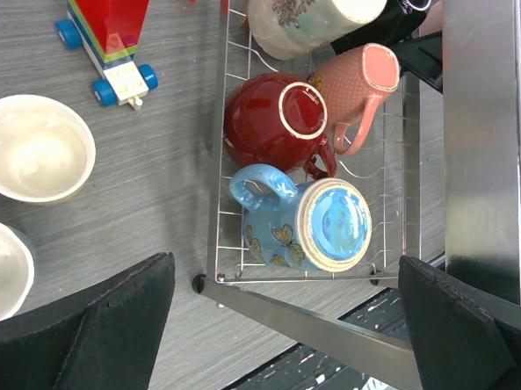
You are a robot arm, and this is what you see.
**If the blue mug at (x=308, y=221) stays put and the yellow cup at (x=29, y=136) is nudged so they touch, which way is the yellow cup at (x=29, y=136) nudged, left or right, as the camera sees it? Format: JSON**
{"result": "right"}

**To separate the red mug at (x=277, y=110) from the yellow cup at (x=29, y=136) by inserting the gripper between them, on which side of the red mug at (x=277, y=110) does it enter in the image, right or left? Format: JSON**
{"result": "left"}

